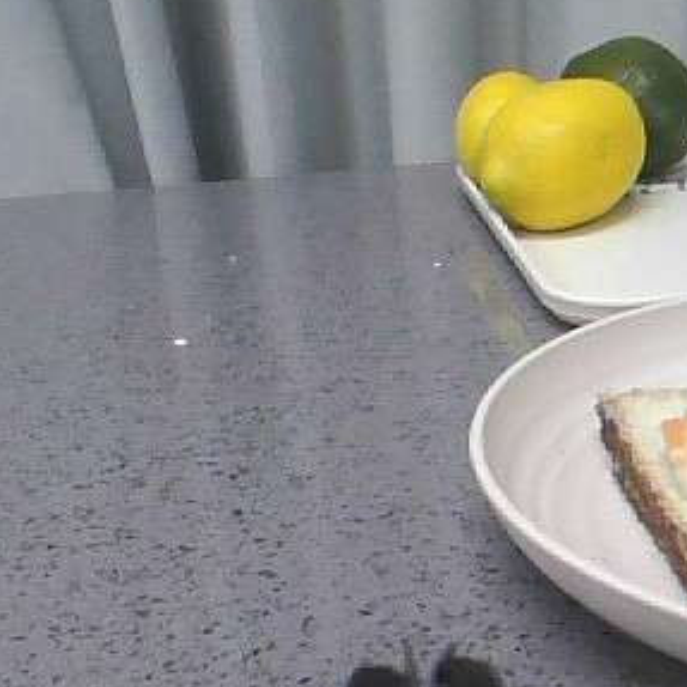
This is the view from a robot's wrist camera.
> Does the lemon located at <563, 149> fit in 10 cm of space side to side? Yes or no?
yes
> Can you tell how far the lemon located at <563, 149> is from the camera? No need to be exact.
Around 50 cm.
